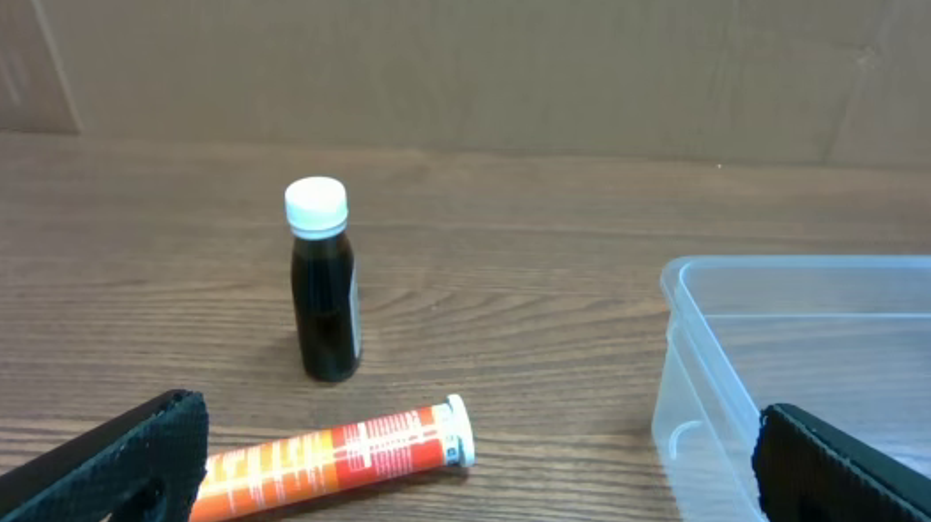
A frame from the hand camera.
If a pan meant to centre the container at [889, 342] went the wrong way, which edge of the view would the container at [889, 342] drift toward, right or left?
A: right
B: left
A

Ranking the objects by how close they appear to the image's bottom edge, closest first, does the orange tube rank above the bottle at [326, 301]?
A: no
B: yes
B

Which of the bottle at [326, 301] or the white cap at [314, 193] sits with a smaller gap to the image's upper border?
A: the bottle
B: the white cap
B

